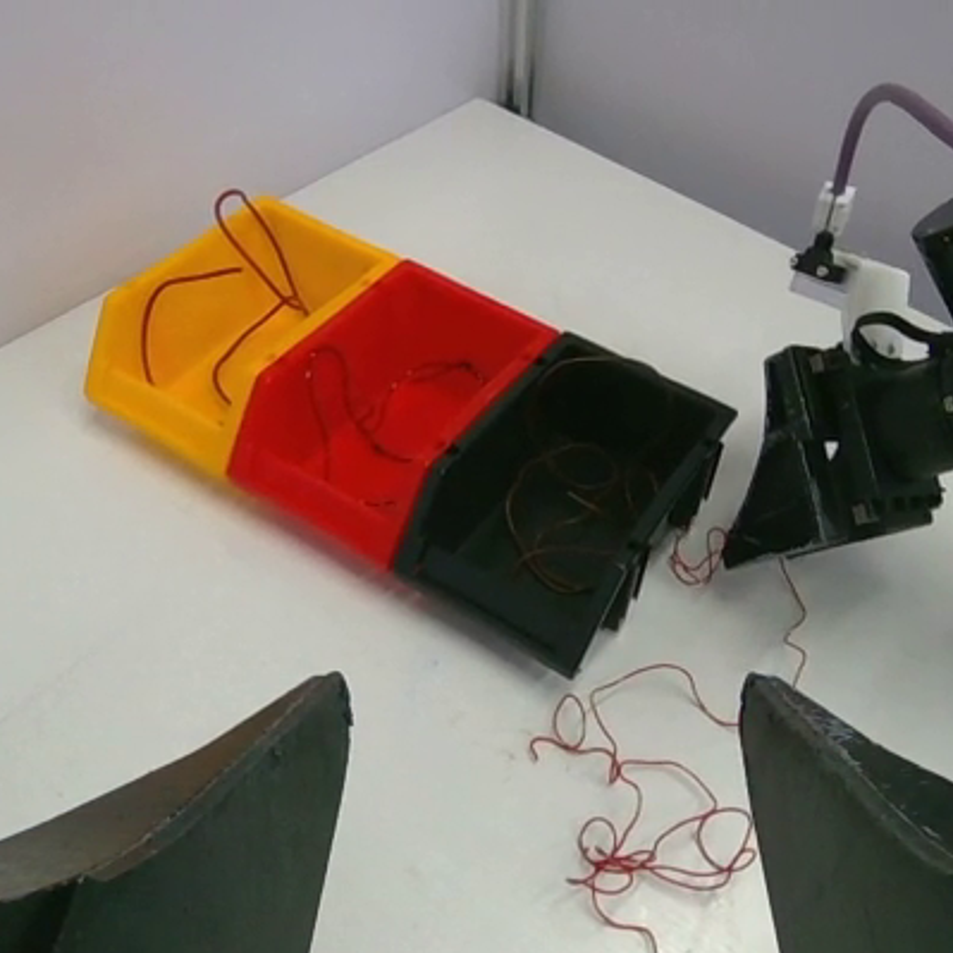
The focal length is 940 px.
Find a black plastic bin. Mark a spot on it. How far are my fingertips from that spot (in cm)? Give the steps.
Where the fingertips would meet: at (541, 695), depth ≈ 14.9 cm
Black plastic bin: at (543, 512), depth ≈ 58.0 cm
Forward = object depth − fingertip depth = 58.0 − 14.9 = 43.1 cm
Right of the fingertips ≈ -0.4 cm
Down from the fingertips ≈ -6.4 cm
Total distance = √(forward² + right² + down²) = √(43.1² + (-0.4)² + (-6.4)²) = 43.6 cm
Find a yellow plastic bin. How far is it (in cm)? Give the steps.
Position in the image: (204, 311)
Edges: (133, 425), (305, 213)
Span in the image = √((305 − 133)² + (425 − 213)²) = 273 px
Real span ≈ 18.2 cm
Depth = focal length × real span / span in the image = 940 × 18.2 / 273 = 62.7 cm
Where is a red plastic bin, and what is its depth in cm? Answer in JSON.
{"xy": [352, 416], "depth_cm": 60.2}
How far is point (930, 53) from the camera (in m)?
0.671
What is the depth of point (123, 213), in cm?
66.0
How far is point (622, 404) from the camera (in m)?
0.574
